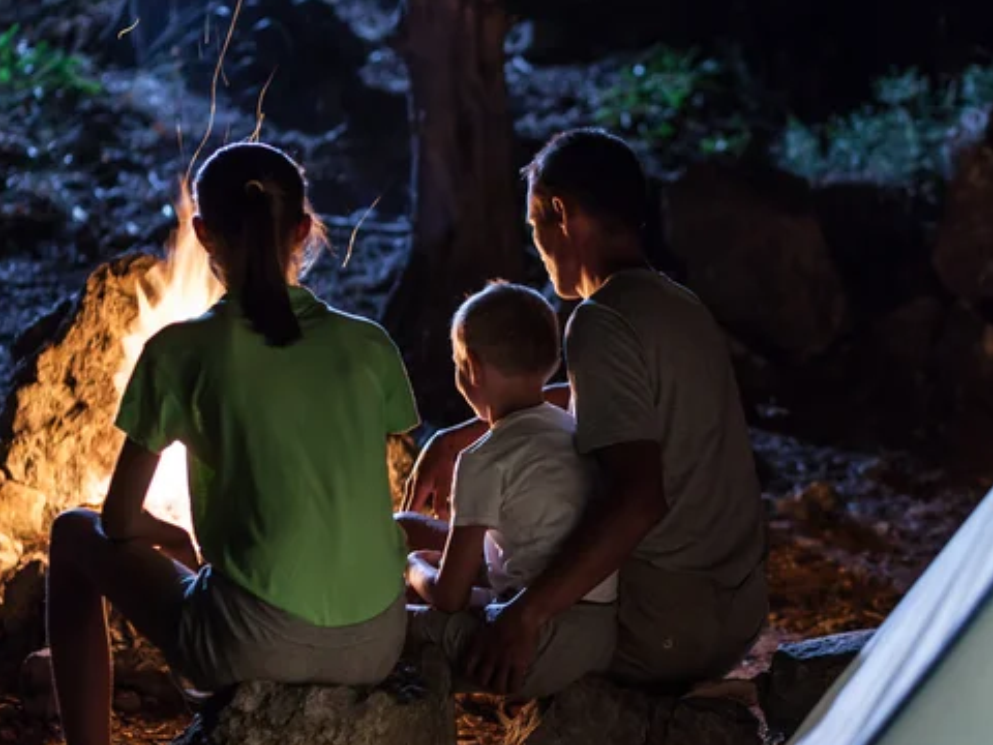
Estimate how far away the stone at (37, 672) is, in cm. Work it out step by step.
Endpoints: (40, 648), (40, 692)
Actual size ≈ 13.0 cm
Size in the image = 692 − 648 = 44 px
Focal length ≈ 1410 px
Distance from the camera = focal length × actual size / size in the image = 1410 × 13.0 / 44 = 416.6 cm
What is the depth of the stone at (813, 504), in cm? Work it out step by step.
Endpoints: (775, 507), (843, 502)
Actual size ≈ 33.9 cm
Size in the image = √((843 − 775)² + (507 − 502)²) = 68 px
Distance from the camera = focal length × actual size / size in the image = 1410 × 33.9 / 68 = 702.9 cm
